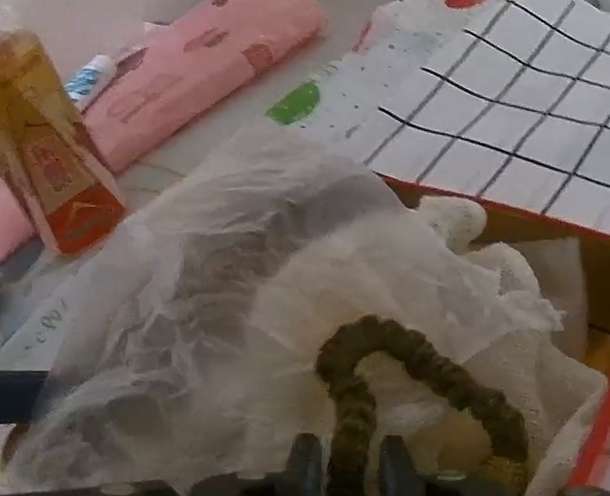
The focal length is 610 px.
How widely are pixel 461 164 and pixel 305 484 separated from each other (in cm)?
27.6

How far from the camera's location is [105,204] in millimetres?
392

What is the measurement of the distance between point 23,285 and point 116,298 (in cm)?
24.7

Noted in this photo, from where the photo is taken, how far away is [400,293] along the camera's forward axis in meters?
0.19

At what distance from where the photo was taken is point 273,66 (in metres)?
0.51

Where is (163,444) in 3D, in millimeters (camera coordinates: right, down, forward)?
(-45, 60, 180)

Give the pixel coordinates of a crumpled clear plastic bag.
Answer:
(203,272)

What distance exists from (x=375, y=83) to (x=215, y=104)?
5.32 inches

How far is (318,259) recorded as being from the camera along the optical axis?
19.9 centimetres

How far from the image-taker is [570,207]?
294 mm

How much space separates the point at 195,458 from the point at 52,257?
0.898ft

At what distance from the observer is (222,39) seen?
1.801ft

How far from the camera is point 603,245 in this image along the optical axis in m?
0.19

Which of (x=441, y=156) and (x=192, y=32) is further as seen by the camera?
(x=192, y=32)

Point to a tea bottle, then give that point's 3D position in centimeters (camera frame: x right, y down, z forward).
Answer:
(38, 133), at (-16.4, -7.3, 34.5)

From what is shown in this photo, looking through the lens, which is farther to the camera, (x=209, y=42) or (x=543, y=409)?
(x=209, y=42)

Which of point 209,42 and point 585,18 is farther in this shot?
point 209,42

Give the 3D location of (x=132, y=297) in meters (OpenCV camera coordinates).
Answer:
(-0.055, 0.015, 0.189)

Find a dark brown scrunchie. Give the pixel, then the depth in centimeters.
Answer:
(415, 362), 17.0 centimeters

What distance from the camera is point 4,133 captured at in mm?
336
